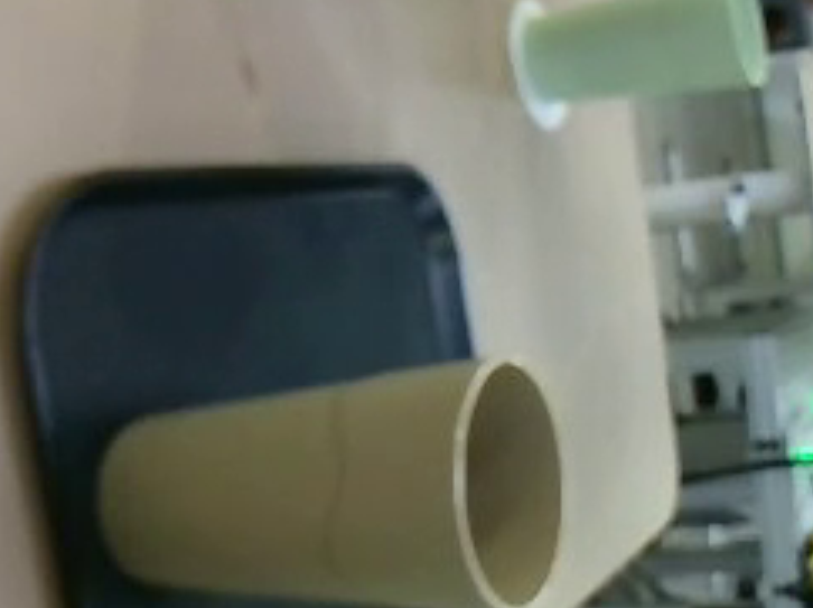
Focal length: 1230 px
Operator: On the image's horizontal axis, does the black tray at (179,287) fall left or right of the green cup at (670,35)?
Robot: Left
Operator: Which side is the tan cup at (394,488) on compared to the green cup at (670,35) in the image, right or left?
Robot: Left
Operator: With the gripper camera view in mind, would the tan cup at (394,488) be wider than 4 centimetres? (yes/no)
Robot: Yes
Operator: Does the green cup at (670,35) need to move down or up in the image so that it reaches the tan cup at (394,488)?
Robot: Down
